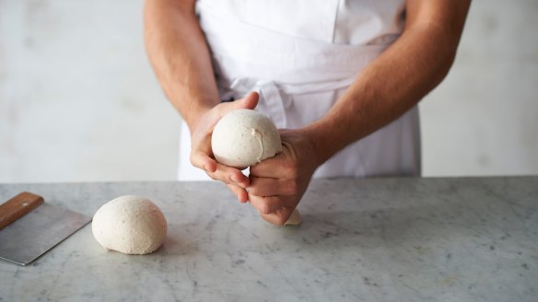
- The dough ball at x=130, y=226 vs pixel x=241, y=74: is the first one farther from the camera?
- No.
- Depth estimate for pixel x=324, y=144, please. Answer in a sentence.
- I'd say 1.26 m.
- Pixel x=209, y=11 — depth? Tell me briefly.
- Looks like 1.45 m.
